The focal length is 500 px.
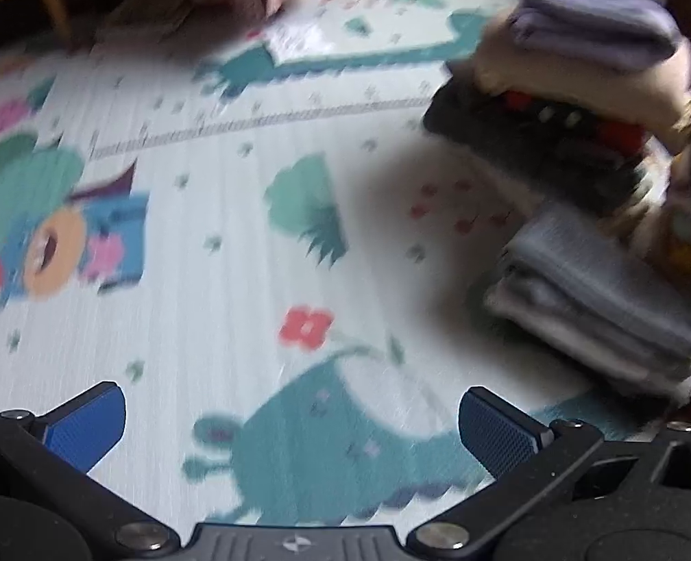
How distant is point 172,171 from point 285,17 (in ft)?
1.857

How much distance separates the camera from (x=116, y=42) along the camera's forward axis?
103.7 centimetres

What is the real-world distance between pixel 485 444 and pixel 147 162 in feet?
2.521

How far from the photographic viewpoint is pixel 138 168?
0.752 meters

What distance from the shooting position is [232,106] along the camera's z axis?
84.7 centimetres

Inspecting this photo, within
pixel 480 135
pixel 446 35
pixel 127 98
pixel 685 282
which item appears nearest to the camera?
pixel 685 282

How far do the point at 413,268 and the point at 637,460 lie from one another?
552 millimetres

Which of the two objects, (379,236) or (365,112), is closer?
(379,236)

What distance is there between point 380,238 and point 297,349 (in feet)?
0.616

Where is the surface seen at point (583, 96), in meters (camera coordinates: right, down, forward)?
(0.265, -0.196, 0.488)

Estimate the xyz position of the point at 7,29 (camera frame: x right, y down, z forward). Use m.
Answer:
(-1.000, -0.762, 1.151)

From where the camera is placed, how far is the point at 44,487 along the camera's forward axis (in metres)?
0.061

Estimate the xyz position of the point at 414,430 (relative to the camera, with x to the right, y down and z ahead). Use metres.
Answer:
(0.072, 0.152, 0.500)

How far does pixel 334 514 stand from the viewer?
448mm

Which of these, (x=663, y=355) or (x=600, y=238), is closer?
(x=663, y=355)

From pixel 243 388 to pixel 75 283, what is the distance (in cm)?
28.9

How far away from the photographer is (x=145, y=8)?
1.093m

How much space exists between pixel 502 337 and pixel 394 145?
35.7 cm

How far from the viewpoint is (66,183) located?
738 mm

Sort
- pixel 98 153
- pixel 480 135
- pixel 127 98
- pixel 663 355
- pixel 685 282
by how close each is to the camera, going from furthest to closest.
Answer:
pixel 127 98 > pixel 98 153 > pixel 480 135 > pixel 685 282 > pixel 663 355

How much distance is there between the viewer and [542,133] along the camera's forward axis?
0.558m

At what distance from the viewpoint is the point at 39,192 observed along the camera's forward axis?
2.389ft

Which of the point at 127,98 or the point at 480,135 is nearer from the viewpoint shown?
the point at 480,135
